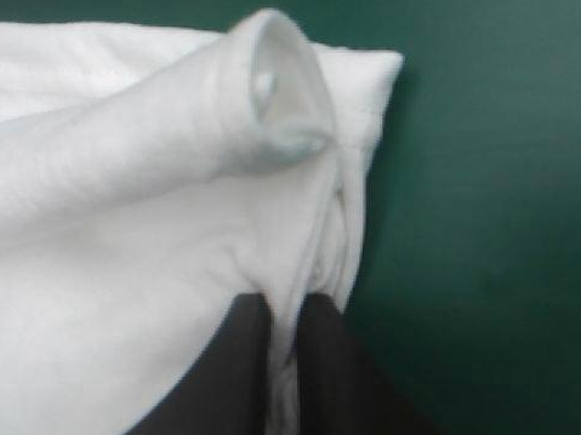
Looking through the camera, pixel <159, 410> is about 8.0 cm away.
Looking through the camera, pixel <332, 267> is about 11.9 cm away.
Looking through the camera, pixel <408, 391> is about 11.6 cm away.
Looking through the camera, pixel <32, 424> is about 15.0 cm away.
